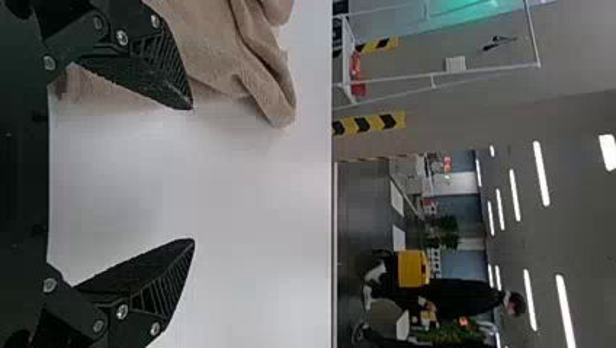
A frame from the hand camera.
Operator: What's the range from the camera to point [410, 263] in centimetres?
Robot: 388cm
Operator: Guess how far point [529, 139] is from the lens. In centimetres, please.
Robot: 232cm
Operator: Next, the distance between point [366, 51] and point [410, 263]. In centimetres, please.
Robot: 262cm
